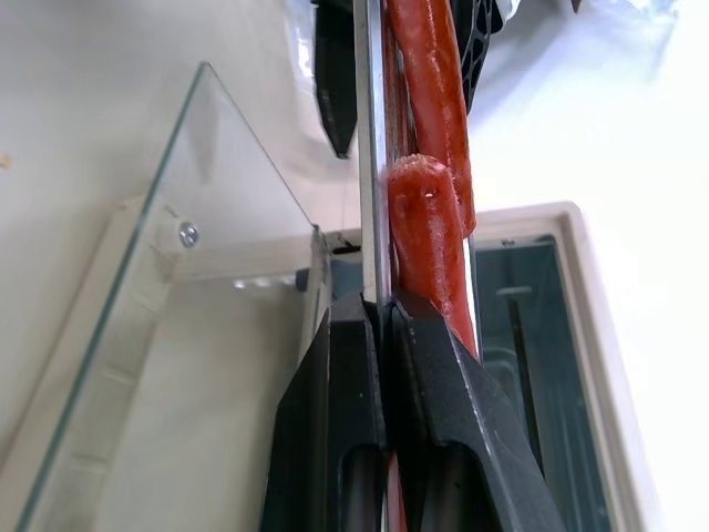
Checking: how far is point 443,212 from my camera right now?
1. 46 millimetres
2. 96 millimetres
2
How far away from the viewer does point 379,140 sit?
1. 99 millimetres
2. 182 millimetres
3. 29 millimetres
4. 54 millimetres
1
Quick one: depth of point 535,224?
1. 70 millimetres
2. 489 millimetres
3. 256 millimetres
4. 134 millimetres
3
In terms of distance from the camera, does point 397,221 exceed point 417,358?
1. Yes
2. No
1
